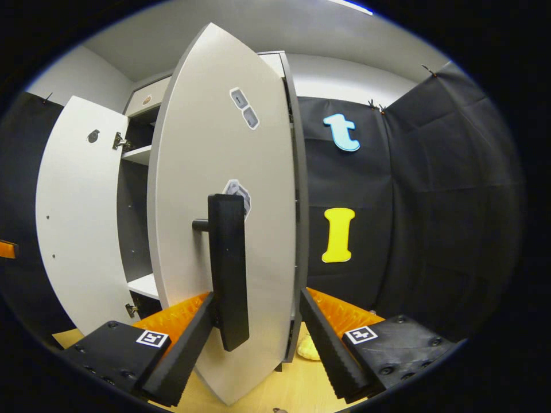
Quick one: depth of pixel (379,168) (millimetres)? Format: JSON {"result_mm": 966}
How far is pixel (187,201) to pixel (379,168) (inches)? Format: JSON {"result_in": 44.5}
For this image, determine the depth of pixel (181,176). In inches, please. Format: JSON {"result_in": 4.7}
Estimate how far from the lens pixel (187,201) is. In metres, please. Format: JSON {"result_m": 0.123}
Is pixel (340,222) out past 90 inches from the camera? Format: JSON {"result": false}
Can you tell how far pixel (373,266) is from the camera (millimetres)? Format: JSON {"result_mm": 948}
